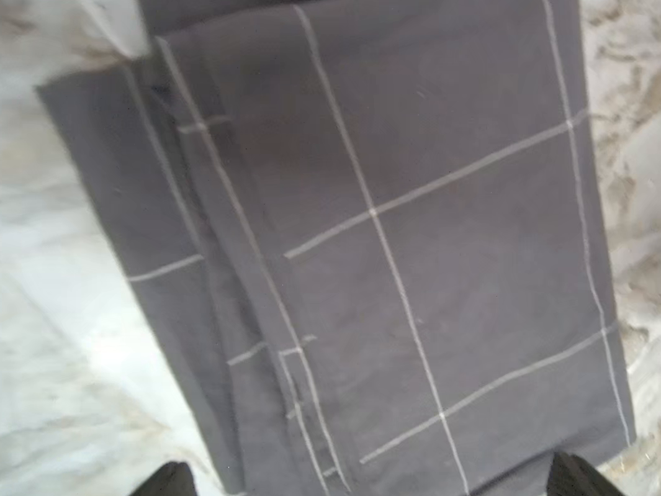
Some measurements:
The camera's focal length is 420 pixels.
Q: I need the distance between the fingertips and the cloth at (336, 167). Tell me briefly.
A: Approximately 103 mm.
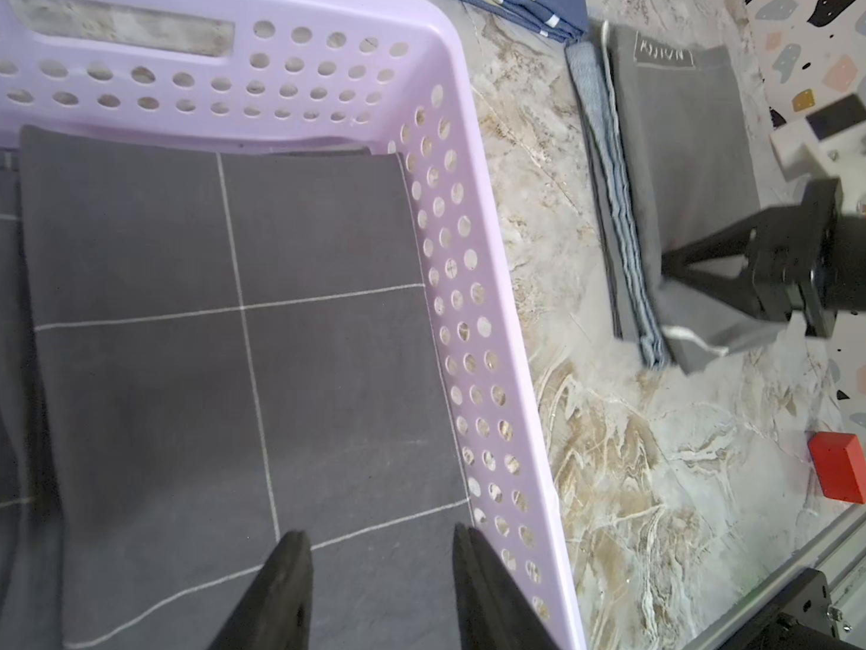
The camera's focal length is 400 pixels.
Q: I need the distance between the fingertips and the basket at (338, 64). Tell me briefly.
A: Approximately 176 mm.
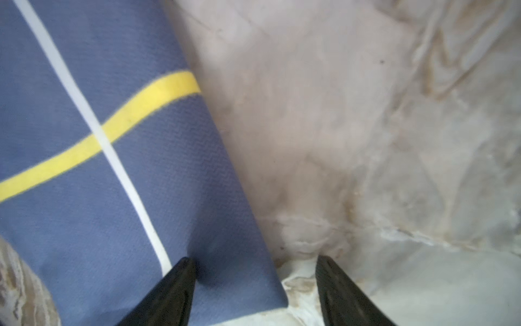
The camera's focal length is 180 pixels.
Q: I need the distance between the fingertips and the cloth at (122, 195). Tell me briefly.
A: Approximately 79 mm.
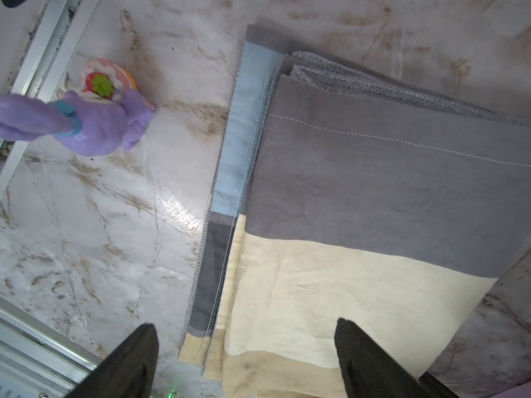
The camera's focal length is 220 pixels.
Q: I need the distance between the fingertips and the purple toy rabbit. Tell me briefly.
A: Approximately 117 mm.
